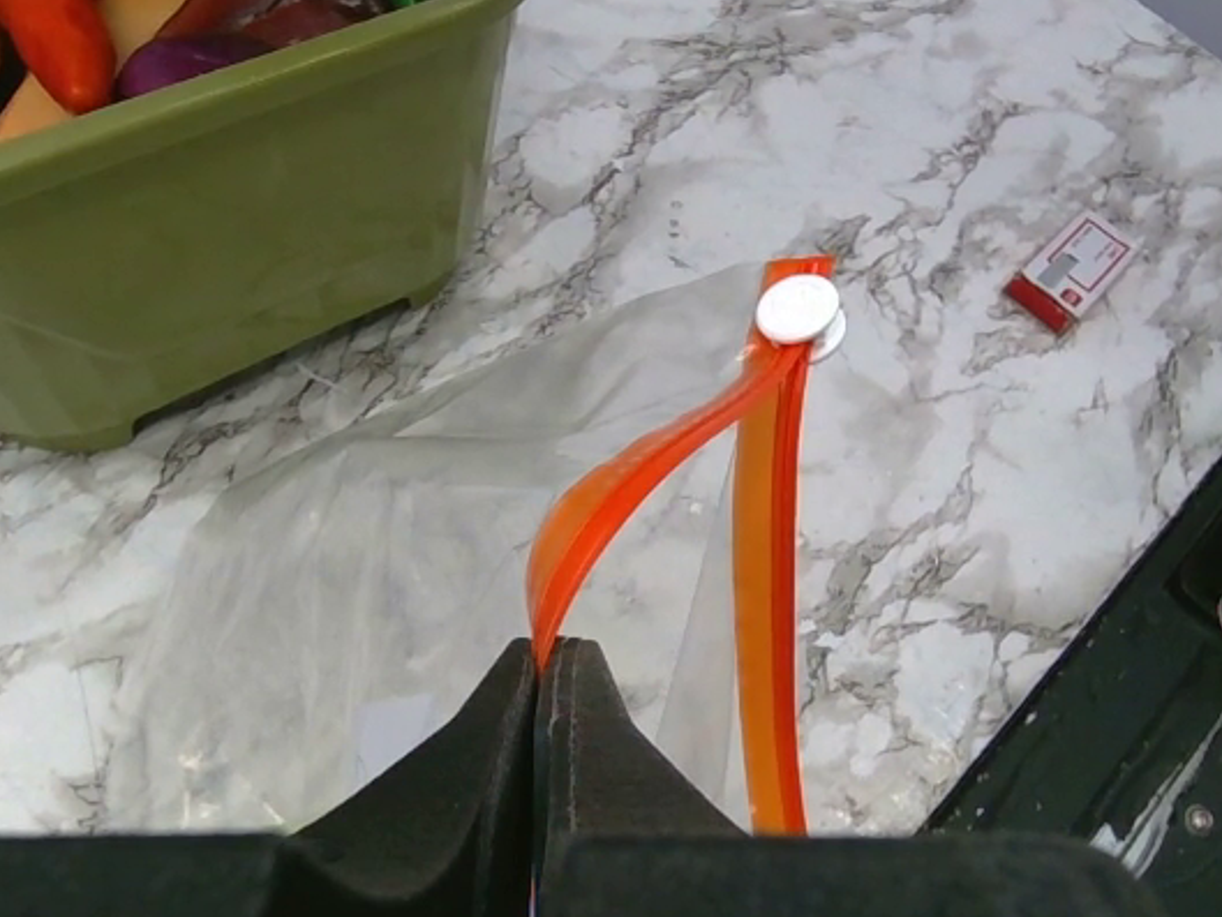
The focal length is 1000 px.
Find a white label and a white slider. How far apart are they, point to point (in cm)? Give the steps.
White label: at (1073, 269), depth ≈ 50.0 cm
White slider: at (800, 315), depth ≈ 18.4 cm
Gap across the image ≈ 22.3 cm
Depth gap = 50.0 − 18.4 = 31.6 cm
Straight-line distance = √(gap across the image² + depth gap²) = √(22.3² + 31.6²) = 38.7 cm
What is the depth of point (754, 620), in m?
0.206
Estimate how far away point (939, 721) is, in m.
0.402
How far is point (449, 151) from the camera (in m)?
0.356
